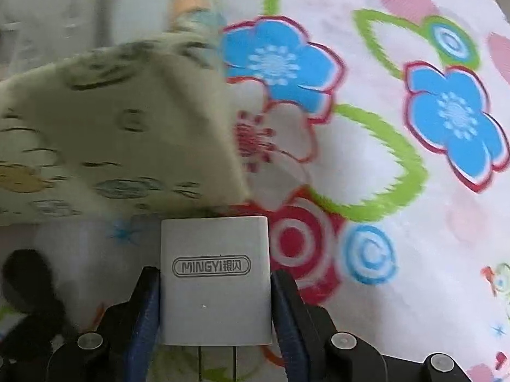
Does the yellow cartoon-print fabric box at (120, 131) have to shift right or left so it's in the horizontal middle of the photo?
right
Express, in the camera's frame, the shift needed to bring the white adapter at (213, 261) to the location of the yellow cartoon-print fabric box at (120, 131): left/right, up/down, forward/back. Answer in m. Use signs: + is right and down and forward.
[-0.021, -0.037, -0.040]
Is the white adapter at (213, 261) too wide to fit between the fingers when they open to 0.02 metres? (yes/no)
Yes
